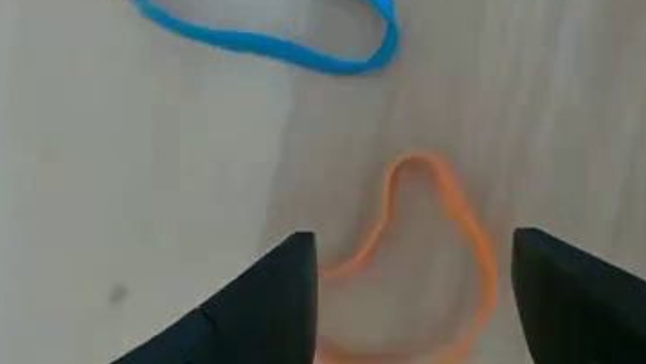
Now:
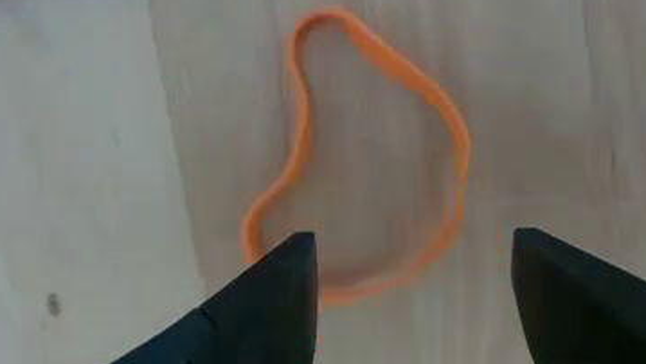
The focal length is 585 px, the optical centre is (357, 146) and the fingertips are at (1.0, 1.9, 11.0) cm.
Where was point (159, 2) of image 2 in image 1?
[301, 102]
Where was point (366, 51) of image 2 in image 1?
[443, 196]
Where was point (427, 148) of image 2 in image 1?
[461, 282]
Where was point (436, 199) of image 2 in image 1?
[454, 322]
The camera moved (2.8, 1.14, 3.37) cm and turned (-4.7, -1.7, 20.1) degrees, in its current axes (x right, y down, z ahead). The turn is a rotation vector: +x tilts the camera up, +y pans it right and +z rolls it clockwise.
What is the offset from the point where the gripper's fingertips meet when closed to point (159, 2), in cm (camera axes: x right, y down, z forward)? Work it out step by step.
In image 1: (301, 102)
Lens distortion: small
Corrected for the turn = (301, 102) rotated by (4.7, 1.7, -20.1) degrees = (298, 74)
Shift in x = 298 - 159 = 139 px
Pixels from centre = 298 - 357 = -59 px
Depth = (focal length · move right - pixels from centre · move ahead) / shift = (585 · 2.8 - (-59) · 3.37) / 139 = (1638 - (-198.83)) / 139 = 1836.83 / 139 = 13.2 cm
Right of the camera = (x - centre x) · depth / focal length = (159 - 357) · 13.2 / 585 = -4.5 cm
Down from the camera = (y - centre y) · depth / focal length = (2 - 146) · 13.2 / 585 = -3.2 cm
From the fingertips = (right, down, depth) - fingertips = (-4.5, -3.2, 13.2) - (1.0, 1.9, 11.0) = (-5.5, -5.1, 2.2) cm
Between the fingers? no
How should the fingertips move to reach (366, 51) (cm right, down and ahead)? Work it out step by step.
In image 1: (443, 196)
Lens distortion: small
Corrected for the turn = (443, 196) rotated by (4.7, 1.7, -20.1) degrees = (464, 113)
Shift in x = 464 - 366 = 98 px
Pixels from centre = 464 - 357 = 107 px
Depth = (focal length · move right - pixels from centre · move ahead) / shift = (585 · 2.8 - 107 · 3.37) / 98 = (1638 - 360.59) / 98 = 1277.41 / 98 = 13.0 cm
Right of the camera = (x - centre x) · depth / focal length = (366 - 357) · 13.0 / 585 = 0.2 cm
Down from the camera = (y - centre y) · depth / focal length = (51 - 146) · 13.0 / 585 = -2.1 cm
From the fingertips = (right, down, depth) - fingertips = (0.2, -2.1, 13.0) - (1.0, 1.9, 11.0) = (-0.8, -4.0, 2.0) cm
Between the fingers? no
